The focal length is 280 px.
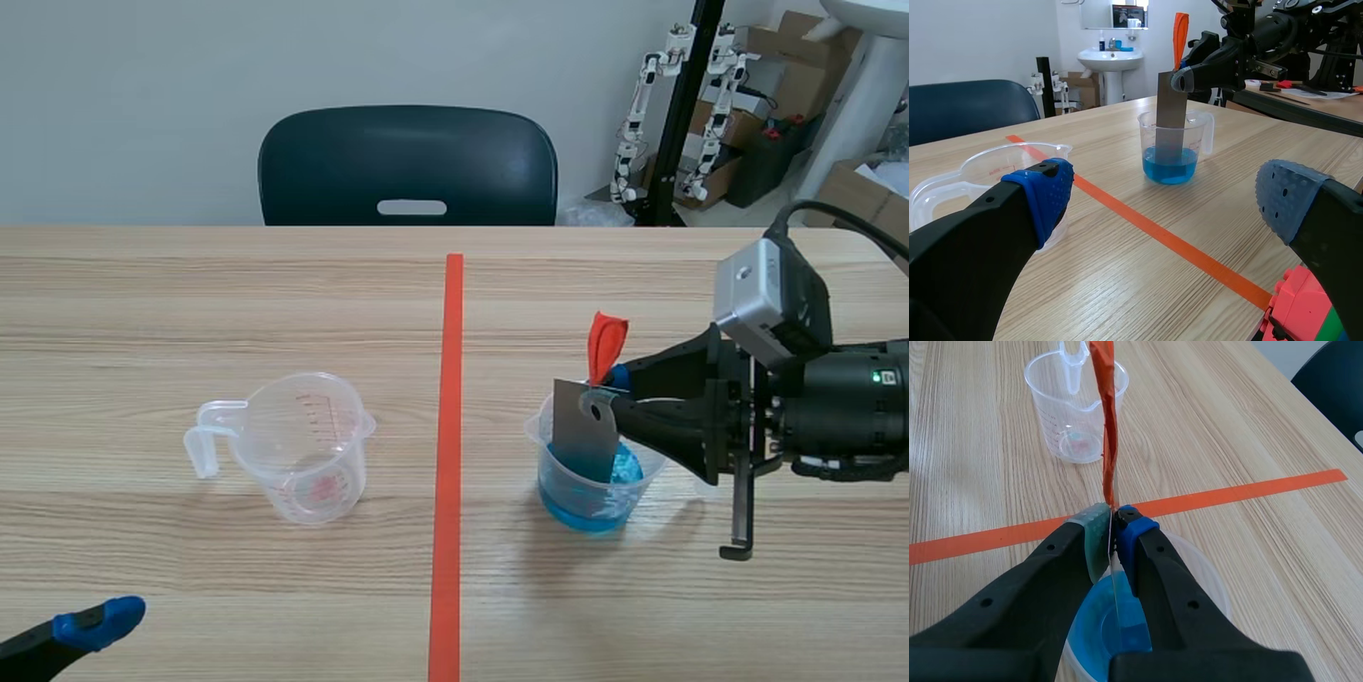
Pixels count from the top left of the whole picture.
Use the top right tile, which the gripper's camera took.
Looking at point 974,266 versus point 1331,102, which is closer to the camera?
point 974,266

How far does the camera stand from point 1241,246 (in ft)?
0.930

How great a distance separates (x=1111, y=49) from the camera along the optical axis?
250.3 cm

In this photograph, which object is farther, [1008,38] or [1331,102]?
[1008,38]

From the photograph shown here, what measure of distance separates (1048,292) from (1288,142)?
523mm

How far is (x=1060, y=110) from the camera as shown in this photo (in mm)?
2080

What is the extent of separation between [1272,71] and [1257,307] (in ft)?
0.797

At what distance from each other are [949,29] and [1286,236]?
7.810 ft

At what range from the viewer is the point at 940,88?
64.5cm

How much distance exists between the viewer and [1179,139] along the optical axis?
1.141 ft

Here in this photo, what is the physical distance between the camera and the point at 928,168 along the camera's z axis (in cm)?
42.5

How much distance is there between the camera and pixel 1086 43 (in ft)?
8.091

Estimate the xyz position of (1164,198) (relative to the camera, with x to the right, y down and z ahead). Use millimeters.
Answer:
(33, 31, 361)

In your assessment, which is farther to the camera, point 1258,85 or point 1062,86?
point 1062,86

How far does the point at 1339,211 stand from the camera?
7.7 cm

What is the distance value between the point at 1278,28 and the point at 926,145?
59.3 centimetres

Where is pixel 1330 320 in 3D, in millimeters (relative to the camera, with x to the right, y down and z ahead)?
(117, 88, 168)
